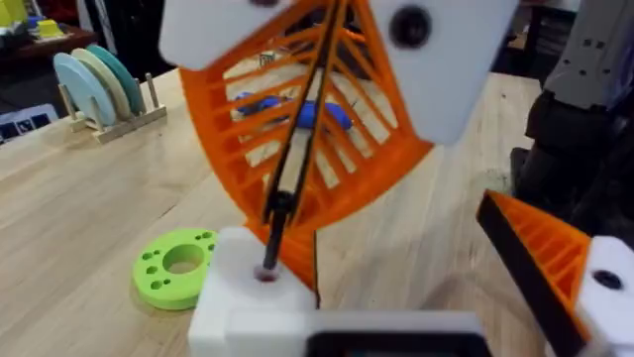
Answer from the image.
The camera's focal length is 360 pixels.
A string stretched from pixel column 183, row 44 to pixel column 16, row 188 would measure 18.6 inches.
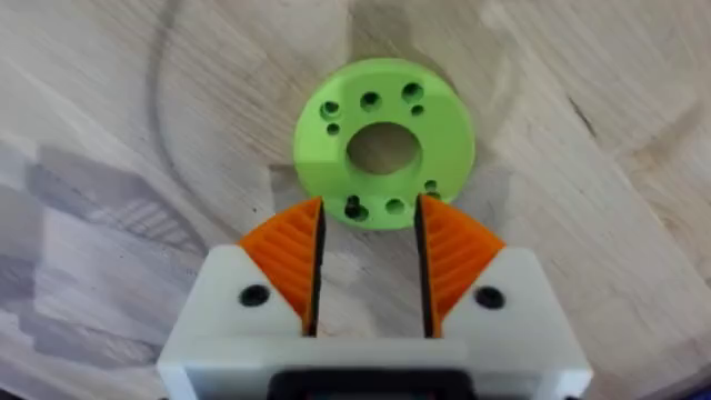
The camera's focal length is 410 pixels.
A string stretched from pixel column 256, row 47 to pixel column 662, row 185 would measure 9.1 inches.
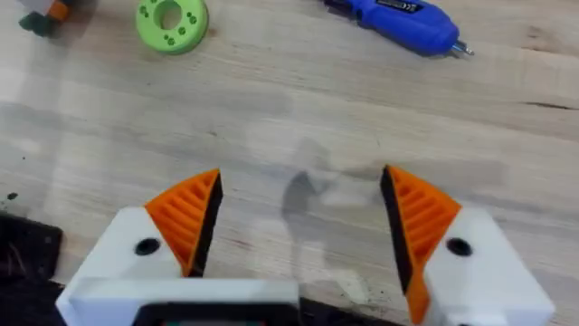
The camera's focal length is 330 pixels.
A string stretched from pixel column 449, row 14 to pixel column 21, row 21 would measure 21.1 inches.
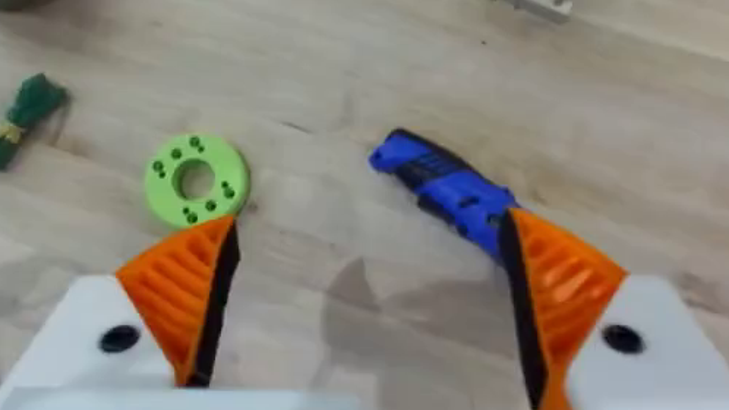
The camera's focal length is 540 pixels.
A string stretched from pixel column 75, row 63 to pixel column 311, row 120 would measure 9.3 inches.
